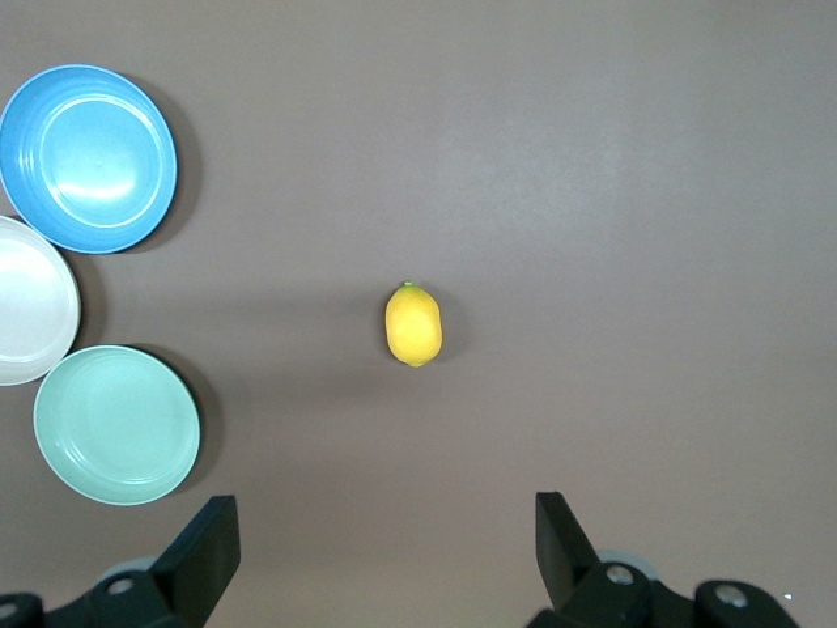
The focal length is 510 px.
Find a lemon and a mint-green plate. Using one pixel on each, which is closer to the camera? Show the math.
Lemon: pixel (413, 321), depth ≈ 52.4 cm
Mint-green plate: pixel (118, 425), depth ≈ 60.5 cm
Compare the depths: 52.4 < 60.5
Closer: lemon
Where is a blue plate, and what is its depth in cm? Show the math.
Location: (88, 160)
Edges: (88, 66), (88, 253)
Span in the image = 253 − 66 = 187 px
Physical span ≈ 19.9 cm
Depth = focal length × physical span ÷ span in the image = 510 × 19.9 ÷ 187 = 54.3 cm
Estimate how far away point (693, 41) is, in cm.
52.6
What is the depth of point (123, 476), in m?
0.614
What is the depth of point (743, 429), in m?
0.588
